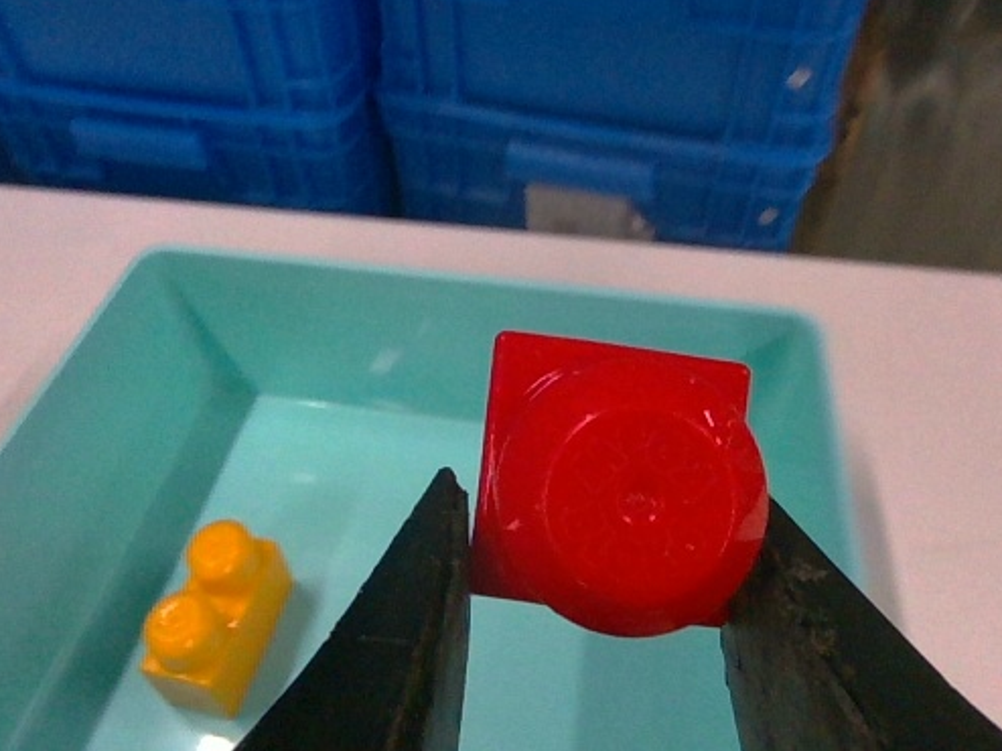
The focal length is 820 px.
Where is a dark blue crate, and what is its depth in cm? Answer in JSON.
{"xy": [469, 161], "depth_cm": 59.5}
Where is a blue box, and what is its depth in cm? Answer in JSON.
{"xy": [90, 141], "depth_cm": 59.1}
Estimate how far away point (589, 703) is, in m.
0.330
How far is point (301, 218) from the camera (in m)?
0.558
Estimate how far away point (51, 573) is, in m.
0.328
